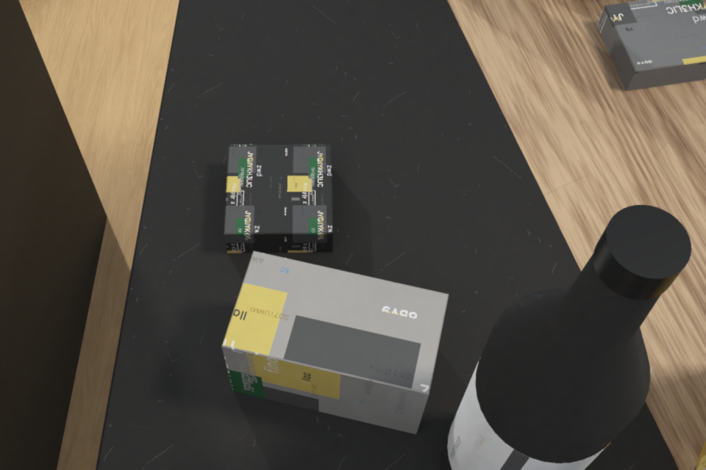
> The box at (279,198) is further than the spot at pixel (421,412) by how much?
9.2 cm
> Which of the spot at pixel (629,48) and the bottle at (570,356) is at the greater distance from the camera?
the spot at pixel (629,48)
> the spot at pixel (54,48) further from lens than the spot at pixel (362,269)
yes
